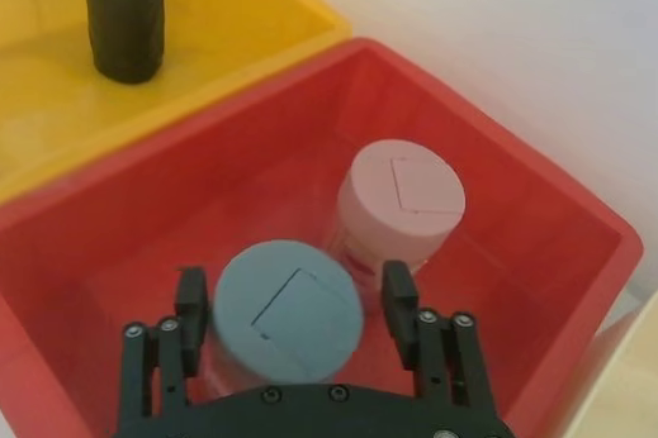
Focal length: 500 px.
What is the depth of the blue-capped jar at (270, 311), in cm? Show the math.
Real span ≈ 4.7 cm
Edges: (212, 311), (363, 311)
Span in pixels = 363 − 212 = 151 px
Depth = focal length × real span / span in pixels = 500 × 4.7 / 151 = 15.6 cm
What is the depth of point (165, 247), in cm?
26.8
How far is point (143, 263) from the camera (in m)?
0.260
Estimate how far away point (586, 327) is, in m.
0.206
